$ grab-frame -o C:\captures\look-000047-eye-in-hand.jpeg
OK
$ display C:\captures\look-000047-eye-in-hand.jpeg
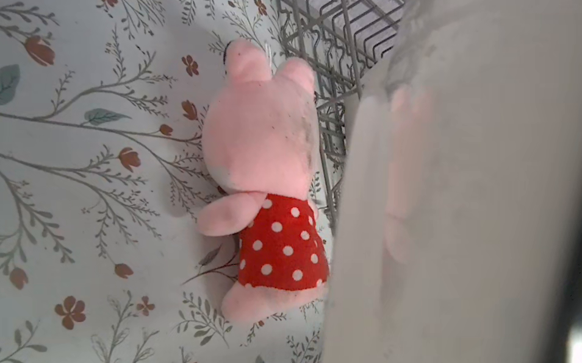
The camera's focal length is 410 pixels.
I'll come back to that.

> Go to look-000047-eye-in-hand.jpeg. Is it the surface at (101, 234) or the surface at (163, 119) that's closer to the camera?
the surface at (101, 234)
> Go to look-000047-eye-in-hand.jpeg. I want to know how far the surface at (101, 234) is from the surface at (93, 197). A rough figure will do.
23 millimeters
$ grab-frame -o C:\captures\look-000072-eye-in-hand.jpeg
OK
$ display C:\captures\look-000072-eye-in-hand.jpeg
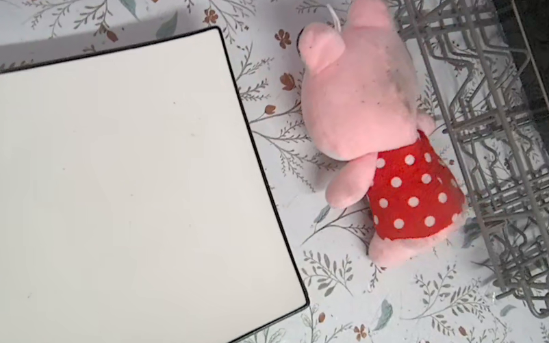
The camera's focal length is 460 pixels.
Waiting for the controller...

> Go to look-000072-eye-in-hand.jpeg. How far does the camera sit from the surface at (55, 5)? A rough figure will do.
345 millimeters
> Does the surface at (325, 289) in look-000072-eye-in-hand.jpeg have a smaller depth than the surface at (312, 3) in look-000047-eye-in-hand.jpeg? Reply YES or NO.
YES
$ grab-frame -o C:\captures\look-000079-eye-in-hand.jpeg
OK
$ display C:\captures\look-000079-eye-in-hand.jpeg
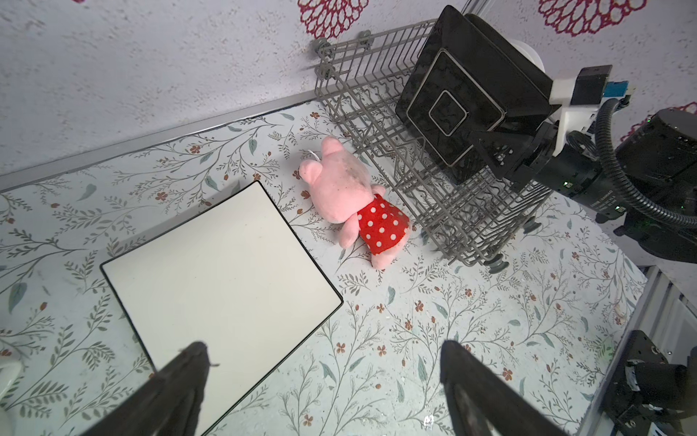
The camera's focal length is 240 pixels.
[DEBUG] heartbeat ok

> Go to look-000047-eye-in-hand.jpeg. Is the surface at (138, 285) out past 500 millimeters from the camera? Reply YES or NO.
NO
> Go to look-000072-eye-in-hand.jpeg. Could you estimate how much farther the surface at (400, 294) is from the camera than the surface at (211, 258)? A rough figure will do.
97 millimeters
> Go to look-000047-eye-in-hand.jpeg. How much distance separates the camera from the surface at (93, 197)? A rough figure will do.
284 millimeters
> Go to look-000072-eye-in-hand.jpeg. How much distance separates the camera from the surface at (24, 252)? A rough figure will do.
281 millimeters
